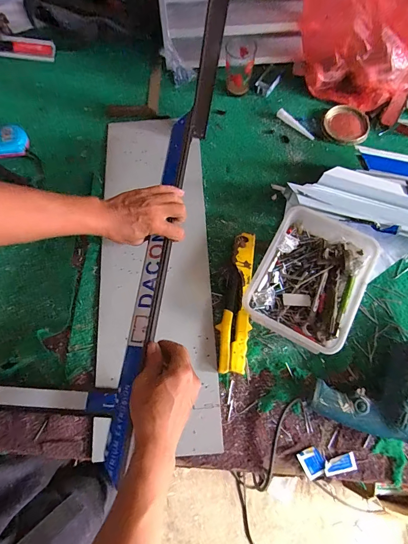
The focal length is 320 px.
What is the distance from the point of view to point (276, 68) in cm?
74.5

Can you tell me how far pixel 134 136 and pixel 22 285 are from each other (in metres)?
0.380

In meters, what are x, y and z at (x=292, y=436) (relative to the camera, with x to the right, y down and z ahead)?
(0.138, 0.256, 0.495)

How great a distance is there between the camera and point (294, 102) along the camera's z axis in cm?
71.6

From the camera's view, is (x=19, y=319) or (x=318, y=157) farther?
(x=318, y=157)

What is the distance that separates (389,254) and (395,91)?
385 millimetres

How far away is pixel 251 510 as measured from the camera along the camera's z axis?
1023 mm

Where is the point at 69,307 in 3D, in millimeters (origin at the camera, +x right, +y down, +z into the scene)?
(-240, 63, 566)

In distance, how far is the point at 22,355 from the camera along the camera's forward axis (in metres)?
0.518

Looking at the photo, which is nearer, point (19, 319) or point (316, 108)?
point (19, 319)

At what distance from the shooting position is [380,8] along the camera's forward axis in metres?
0.606

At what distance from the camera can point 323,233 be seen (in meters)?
0.588

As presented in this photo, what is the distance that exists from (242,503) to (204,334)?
82.2 cm

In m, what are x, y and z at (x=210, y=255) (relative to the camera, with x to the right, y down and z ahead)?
(0.013, -0.030, 0.593)

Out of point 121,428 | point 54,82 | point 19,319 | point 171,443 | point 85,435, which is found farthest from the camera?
point 54,82

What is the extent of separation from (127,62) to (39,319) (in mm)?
606

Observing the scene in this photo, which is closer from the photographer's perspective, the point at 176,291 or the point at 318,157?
the point at 176,291

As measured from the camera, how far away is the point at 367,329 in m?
0.548

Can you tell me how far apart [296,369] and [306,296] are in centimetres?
12.3

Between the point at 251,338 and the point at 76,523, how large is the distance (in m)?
0.409

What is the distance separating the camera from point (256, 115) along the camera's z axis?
711mm

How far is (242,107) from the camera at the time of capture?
71.7 cm

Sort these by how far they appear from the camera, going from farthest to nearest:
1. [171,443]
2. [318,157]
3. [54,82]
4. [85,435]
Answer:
[54,82] → [318,157] → [85,435] → [171,443]
